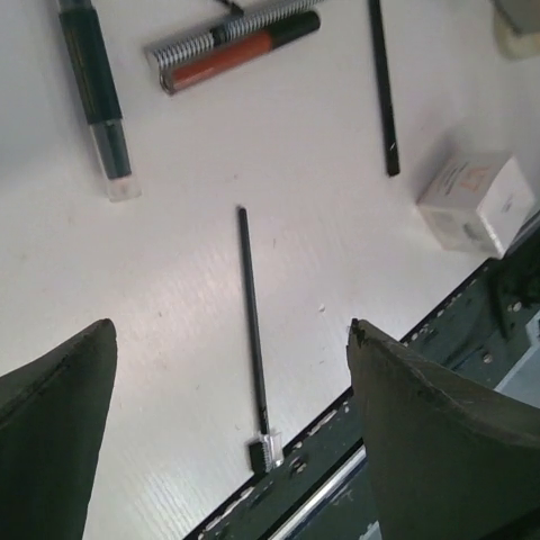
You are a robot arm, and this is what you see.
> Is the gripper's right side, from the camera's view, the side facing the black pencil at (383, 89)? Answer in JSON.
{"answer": "yes"}
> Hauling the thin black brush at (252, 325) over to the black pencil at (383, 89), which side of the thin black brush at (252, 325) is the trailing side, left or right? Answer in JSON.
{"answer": "left"}
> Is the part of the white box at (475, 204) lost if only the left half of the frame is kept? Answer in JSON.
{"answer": "yes"}
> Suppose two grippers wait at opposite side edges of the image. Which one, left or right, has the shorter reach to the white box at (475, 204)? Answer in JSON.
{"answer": "right"}
